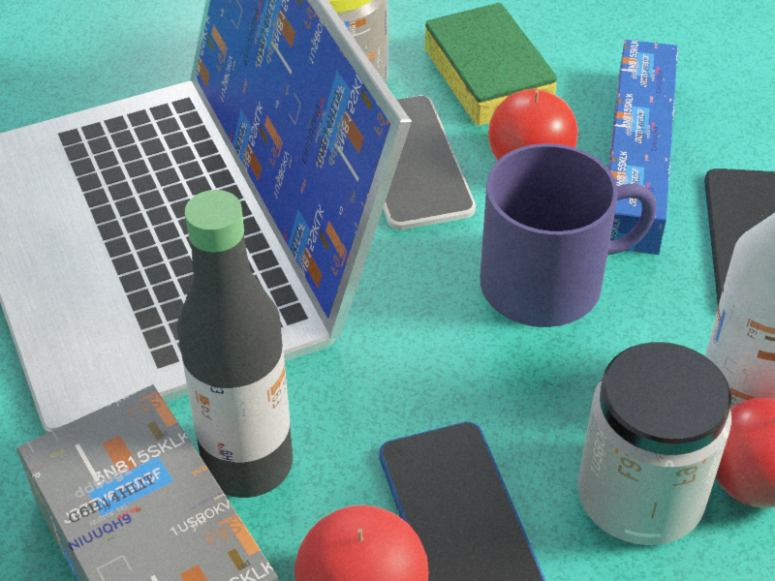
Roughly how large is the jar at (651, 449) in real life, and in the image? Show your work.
Actual span: about 12.8 cm
Edges: (626, 540), (680, 345)
Span in the image = sqrt((680 - 626)^2 + (540 - 345)^2) = 202 px
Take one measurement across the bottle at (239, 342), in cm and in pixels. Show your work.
Actual span: about 5.8 cm
Edges: (181, 348), (281, 338)
Span in the image = sqrt((281 - 181)^2 + (348 - 338)^2) = 100 px
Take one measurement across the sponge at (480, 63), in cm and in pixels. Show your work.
Actual span: about 7.8 cm
Edges: (449, 84), (524, 34)
Span in the image = sqrt((524 - 449)^2 + (84 - 34)^2) = 90 px
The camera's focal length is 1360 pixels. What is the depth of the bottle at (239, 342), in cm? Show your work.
Distance = focal length * actual span / span in the image = 1360 * 5.8 / 100 = 78.9 cm
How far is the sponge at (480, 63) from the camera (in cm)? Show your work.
Distance = focal length * actual span / span in the image = 1360 * 7.8 / 90 = 117.9 cm
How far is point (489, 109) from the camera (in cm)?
110.1
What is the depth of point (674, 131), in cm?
110.7
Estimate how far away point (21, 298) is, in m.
0.971
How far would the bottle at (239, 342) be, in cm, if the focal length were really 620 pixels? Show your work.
Distance = focal length * actual span / span in the image = 620 * 5.8 / 100 = 36.0 cm
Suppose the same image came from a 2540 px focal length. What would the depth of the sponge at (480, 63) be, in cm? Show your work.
Distance = focal length * actual span / span in the image = 2540 * 7.8 / 90 = 220.1 cm
